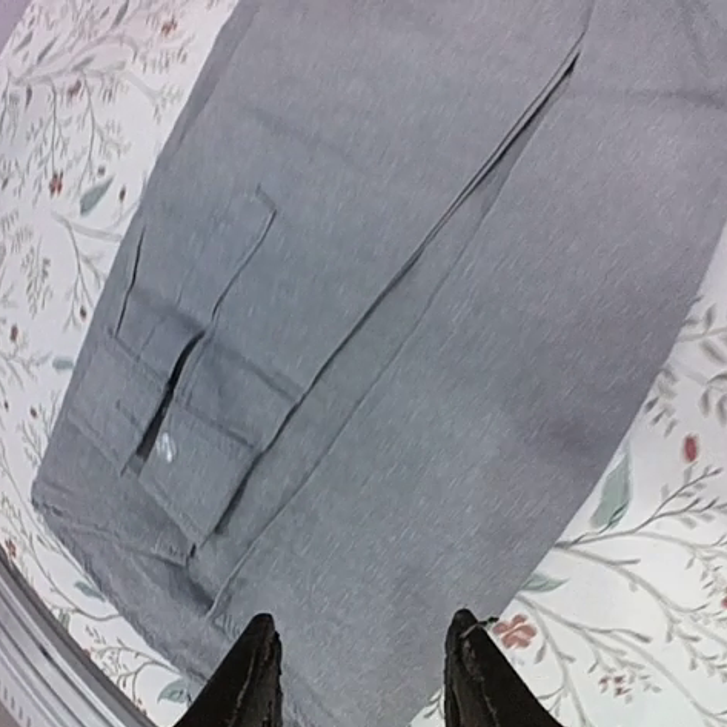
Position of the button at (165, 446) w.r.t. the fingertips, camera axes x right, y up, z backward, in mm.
[-89, 15, -136]
